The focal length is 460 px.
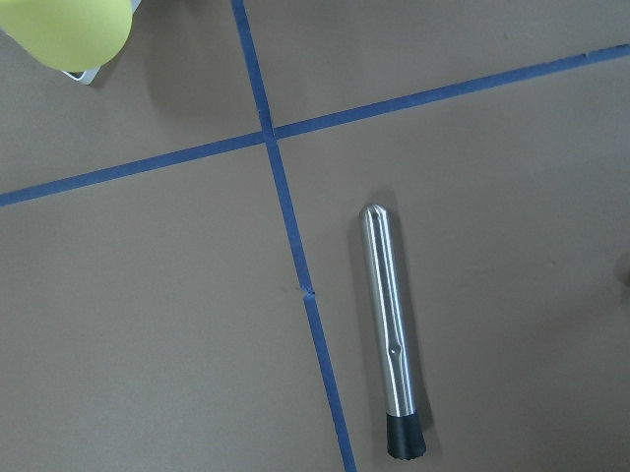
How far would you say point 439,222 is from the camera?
1.258 ft

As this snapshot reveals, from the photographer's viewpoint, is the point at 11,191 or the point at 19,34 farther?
the point at 11,191

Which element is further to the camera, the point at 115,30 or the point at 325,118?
the point at 325,118

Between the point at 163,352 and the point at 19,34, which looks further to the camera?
the point at 163,352

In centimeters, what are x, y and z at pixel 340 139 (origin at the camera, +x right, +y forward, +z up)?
(2.0, 37.8, 8.2)

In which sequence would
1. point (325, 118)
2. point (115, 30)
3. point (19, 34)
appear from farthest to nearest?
point (325, 118) > point (115, 30) > point (19, 34)

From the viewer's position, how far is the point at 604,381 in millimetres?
394

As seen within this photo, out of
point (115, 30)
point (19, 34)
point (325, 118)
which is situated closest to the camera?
point (19, 34)

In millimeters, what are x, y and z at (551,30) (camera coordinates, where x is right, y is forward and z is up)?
(192, 371, 169)

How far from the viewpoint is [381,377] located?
0.389m

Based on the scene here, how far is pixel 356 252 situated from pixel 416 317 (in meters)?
0.076

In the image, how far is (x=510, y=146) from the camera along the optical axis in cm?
37.8

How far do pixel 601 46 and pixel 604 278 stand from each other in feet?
0.630

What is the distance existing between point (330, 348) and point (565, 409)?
0.212m

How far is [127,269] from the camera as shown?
38.6cm

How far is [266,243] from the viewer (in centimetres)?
38.5

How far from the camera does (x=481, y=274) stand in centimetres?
38.7

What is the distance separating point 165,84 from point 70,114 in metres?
0.083

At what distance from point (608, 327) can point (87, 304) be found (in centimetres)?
44.5

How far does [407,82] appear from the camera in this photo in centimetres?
37.4

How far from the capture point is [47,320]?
1.279ft

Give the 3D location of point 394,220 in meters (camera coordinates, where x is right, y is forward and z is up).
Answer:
(0.066, 0.383, 0.015)

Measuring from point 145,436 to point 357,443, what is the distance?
0.185m
